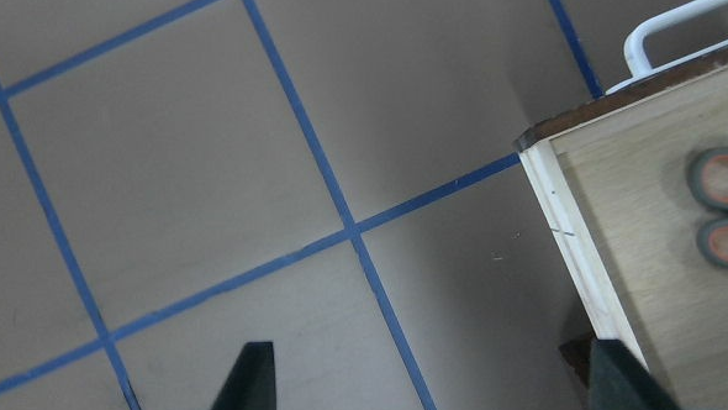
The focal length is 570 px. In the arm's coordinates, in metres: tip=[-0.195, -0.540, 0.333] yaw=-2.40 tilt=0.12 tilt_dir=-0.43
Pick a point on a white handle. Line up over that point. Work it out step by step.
White handle: pixel (638, 64)
Spot straight below the gripper: (419, 221)
Offset right in the image ≈ 0.133 m
Offset up in the image ≈ 0.110 m
Image right, in the arm's axes = (cos(yaw), sin(yaw)) = (cos(-2.40), sin(-2.40)) = (-0.737, -0.675)
Image up, in the arm's axes = (-sin(yaw), cos(yaw)) = (0.675, -0.737)
Move = offset right · image right + offset up · image up = 0.133 · (-0.737, -0.675) + 0.110 · (0.675, -0.737) = (-0.024, -0.171) m
Goal = tip + move = (-0.195, -0.540) + (-0.024, -0.171) = (-0.219, -0.711) m
Distance to move = √((-0.024)² + (-0.171)²) = 0.173 m
Lined up before the move (within 0.02 m)? 0.173 ≥ 0.02, so no
